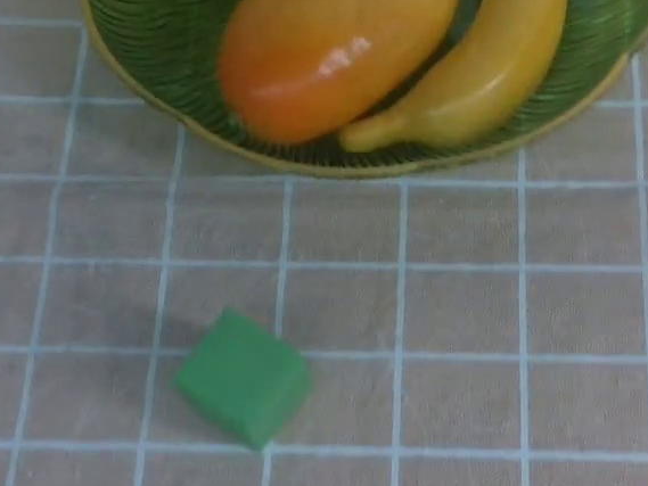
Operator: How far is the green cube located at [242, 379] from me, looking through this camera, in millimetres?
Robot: 361 millimetres from the camera.
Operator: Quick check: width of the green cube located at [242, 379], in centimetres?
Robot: About 4.3 centimetres, judging by the image.
